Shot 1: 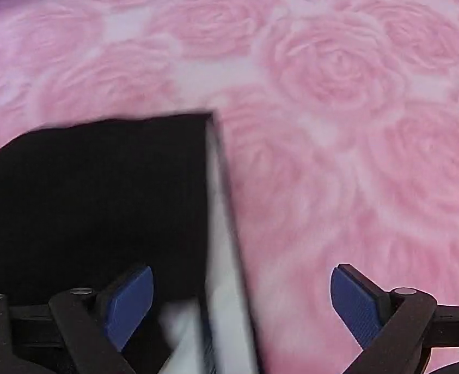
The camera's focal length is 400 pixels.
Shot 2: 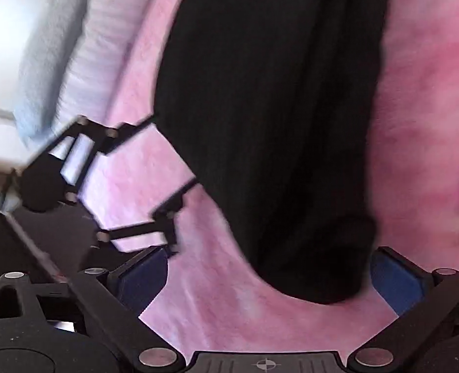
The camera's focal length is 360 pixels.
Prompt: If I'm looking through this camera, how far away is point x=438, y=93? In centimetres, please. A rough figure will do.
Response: About 15 centimeters.

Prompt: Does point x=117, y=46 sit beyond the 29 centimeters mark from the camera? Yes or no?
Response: Yes.

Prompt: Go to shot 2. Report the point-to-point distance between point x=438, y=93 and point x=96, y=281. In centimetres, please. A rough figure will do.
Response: About 16 centimeters.

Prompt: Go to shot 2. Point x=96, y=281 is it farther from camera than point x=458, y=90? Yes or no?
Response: No.

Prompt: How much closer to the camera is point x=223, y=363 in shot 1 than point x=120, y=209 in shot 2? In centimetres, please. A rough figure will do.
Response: 29 centimeters.

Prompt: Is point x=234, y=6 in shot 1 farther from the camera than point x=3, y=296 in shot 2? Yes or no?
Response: Yes.

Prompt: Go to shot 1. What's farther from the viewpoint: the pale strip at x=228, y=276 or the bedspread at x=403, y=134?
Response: The bedspread.

